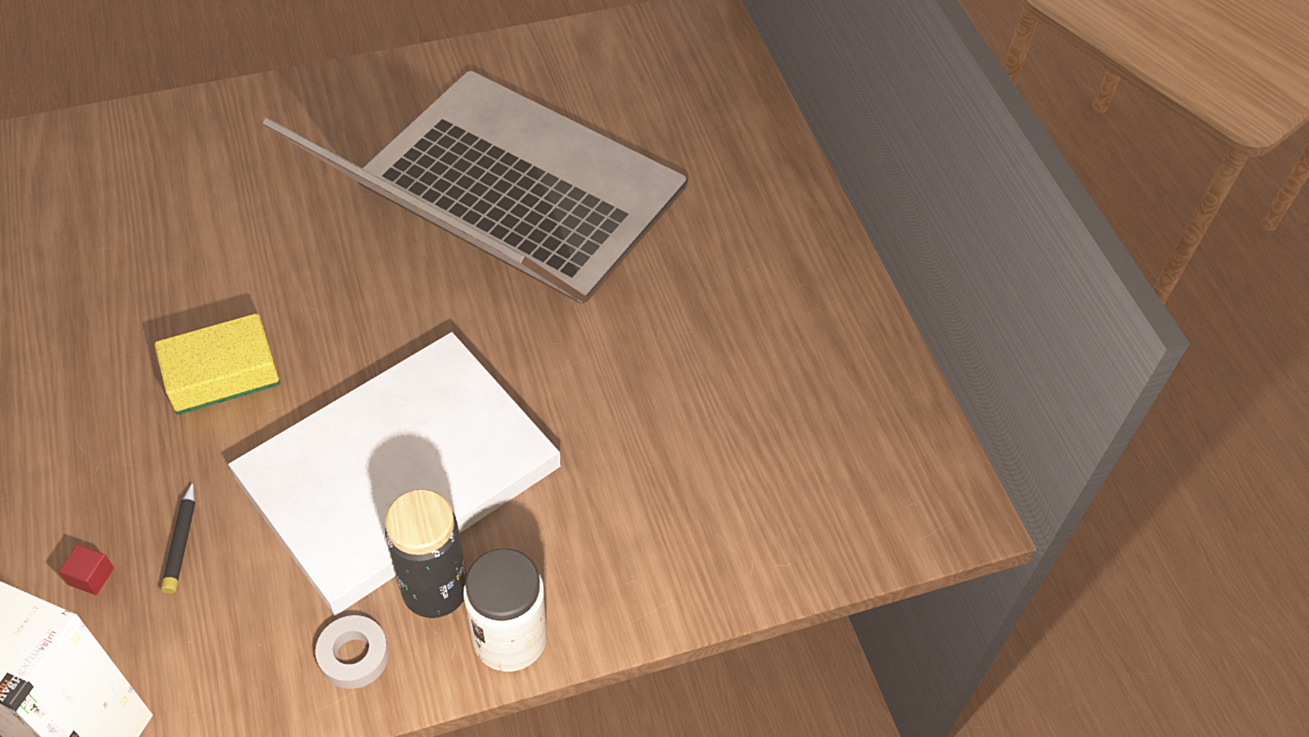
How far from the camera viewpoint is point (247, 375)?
4.320 ft

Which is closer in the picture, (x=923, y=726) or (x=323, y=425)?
(x=323, y=425)

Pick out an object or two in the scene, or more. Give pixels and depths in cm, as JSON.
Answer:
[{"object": "sponge", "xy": [216, 364], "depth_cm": 131.3}]

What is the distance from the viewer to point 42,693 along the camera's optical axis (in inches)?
38.25

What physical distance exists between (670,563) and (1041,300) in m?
0.41

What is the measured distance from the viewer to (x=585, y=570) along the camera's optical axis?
1.24 m

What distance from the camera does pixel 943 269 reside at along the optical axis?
4.348 feet

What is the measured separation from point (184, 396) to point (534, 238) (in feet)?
1.32

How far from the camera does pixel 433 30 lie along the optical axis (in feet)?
8.46

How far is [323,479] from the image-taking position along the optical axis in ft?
4.12

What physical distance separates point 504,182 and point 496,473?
39.2 centimetres

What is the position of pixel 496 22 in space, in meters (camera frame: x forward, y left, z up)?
(2.598, 0.309, 0.679)

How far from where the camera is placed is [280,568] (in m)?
1.23

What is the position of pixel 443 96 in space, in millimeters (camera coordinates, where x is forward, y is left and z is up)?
(1581, 252, 325)

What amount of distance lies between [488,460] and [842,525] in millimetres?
348

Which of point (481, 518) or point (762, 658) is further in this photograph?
point (762, 658)

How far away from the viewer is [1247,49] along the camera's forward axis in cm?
193.8

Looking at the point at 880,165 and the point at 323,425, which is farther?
the point at 880,165
